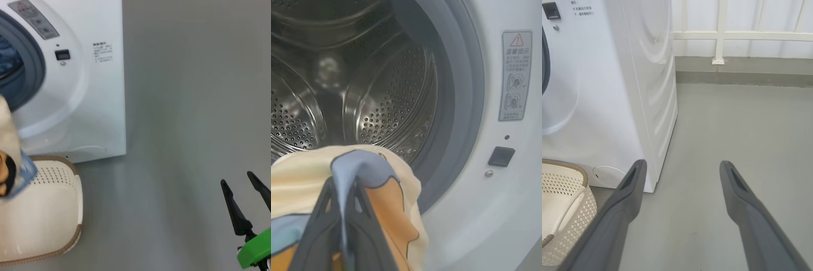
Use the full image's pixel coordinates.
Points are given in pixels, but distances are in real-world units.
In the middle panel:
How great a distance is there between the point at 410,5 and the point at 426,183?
0.172 m

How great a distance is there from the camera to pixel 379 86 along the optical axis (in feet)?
1.724

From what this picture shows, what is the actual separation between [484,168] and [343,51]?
0.349 meters

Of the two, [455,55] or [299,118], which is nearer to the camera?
[455,55]

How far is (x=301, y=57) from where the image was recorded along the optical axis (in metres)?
0.457

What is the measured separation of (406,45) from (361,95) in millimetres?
139

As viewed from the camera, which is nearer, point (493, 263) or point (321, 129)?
point (493, 263)

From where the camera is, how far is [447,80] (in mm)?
224

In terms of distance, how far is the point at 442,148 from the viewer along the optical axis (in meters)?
0.255

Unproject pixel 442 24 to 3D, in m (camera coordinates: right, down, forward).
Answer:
(0.027, -0.084, 0.191)

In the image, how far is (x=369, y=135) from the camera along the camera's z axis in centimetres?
58.2

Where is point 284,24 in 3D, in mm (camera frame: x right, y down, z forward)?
(-229, -215, 414)

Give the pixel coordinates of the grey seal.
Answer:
(459, 92)

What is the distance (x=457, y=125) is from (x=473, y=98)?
27 millimetres

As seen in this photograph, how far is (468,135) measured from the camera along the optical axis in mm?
246

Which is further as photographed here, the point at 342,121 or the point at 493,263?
the point at 342,121

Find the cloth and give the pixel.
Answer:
(292, 189)

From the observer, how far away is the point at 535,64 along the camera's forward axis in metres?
0.227

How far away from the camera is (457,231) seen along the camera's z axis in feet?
0.994
